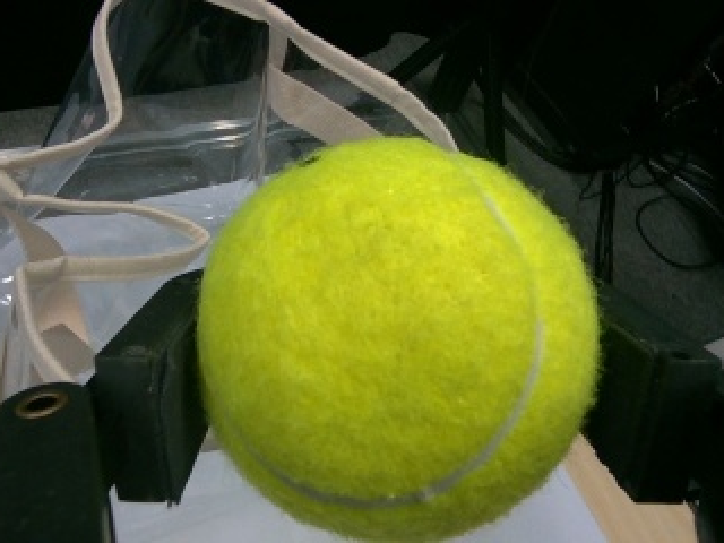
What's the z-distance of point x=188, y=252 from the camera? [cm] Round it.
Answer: about 23 cm
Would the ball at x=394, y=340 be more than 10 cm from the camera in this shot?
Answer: no
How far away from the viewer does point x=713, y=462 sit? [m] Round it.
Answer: about 0.07 m
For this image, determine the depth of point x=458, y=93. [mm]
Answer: about 1488 mm
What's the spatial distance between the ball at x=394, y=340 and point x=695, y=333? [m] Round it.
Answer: about 1.55 m
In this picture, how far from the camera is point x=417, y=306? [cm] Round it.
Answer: about 6 cm
